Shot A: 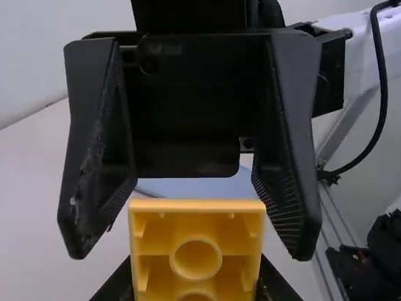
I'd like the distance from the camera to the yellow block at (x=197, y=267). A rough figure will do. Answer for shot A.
8 cm
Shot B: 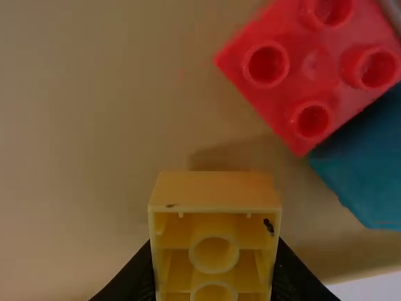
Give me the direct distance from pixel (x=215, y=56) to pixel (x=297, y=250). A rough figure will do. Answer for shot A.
8 cm
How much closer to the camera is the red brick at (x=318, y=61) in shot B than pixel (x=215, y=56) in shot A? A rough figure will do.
7 cm
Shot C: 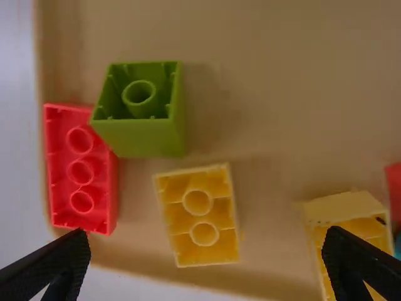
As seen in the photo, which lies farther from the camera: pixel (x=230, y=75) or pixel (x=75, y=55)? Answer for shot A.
pixel (x=230, y=75)
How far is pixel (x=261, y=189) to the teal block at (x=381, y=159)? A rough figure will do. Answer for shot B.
3 cm
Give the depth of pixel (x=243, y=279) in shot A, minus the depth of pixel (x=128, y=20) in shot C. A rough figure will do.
-3 cm
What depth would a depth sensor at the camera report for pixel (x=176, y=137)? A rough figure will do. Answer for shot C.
10 cm
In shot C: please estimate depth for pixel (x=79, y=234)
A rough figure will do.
9 cm
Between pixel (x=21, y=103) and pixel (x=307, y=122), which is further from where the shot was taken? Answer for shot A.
pixel (x=21, y=103)
